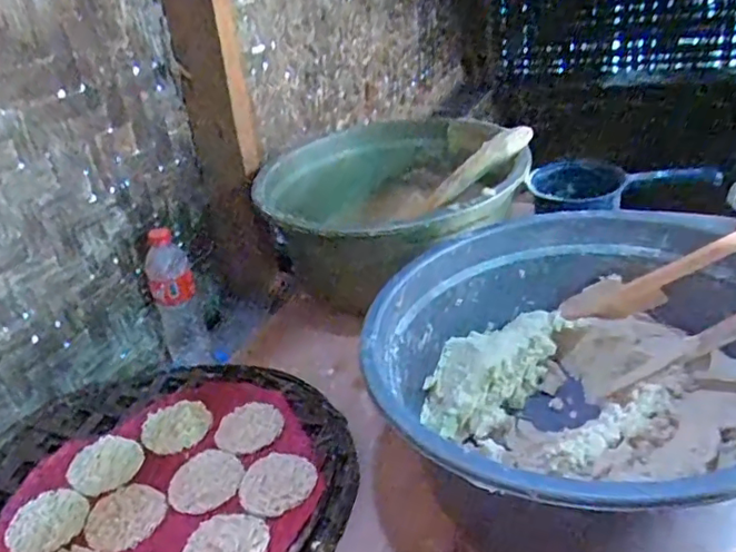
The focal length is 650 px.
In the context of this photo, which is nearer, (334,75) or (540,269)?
(540,269)

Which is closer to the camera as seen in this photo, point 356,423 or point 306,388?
point 356,423

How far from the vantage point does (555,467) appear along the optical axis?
0.562m

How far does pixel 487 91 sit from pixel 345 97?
85.4 centimetres

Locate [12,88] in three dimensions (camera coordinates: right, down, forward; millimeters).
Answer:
(-445, -235, 811)

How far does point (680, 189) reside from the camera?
951 mm

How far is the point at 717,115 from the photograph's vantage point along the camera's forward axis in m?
2.206

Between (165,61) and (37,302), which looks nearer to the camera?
(37,302)

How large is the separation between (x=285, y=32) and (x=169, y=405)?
77.7 cm

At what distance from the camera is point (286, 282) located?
4.104 feet

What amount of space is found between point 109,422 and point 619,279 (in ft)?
2.143

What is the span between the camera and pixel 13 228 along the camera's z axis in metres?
0.842

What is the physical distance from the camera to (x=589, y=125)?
2208mm

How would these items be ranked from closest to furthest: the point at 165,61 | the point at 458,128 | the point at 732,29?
1. the point at 165,61
2. the point at 458,128
3. the point at 732,29

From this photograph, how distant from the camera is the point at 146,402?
0.844m

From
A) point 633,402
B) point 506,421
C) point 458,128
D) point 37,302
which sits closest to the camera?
point 633,402

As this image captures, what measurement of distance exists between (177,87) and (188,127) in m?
0.078

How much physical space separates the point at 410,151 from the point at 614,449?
2.457 feet

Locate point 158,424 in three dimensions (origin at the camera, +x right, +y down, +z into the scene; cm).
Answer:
(-25.6, 18.1, 79.0)

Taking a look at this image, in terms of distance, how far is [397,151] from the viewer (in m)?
1.196

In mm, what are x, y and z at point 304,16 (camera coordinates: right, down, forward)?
(-128, -521, 1300)

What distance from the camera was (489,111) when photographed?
2258 mm

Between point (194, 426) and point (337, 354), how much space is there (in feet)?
0.726
